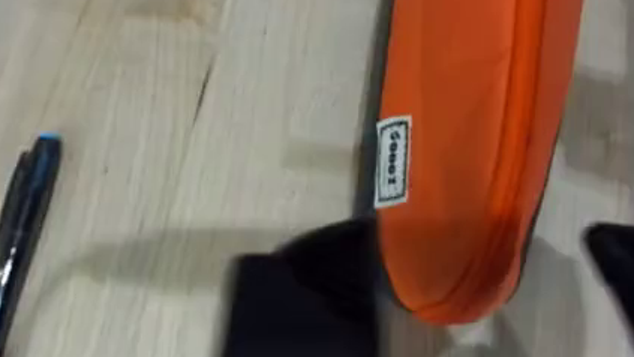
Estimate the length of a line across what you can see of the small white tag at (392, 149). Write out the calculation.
Real size ≈ 3.7 cm
Opposite edges: (391, 205), (394, 118)
Size in pixels = √((394 - 391)² + (205 - 118)²) = 87 px
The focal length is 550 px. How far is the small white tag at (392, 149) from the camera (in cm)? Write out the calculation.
Distance from the camera = focal length · real size / size in pixels = 550 · 3.7 / 87 = 23.4 cm
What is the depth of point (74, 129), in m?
0.26
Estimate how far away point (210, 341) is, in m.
0.25
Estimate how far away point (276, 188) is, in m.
0.26
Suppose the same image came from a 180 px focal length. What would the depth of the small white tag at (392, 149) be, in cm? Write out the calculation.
Distance from the camera = focal length · real size / size in pixels = 180 · 3.7 / 87 = 7.7 cm
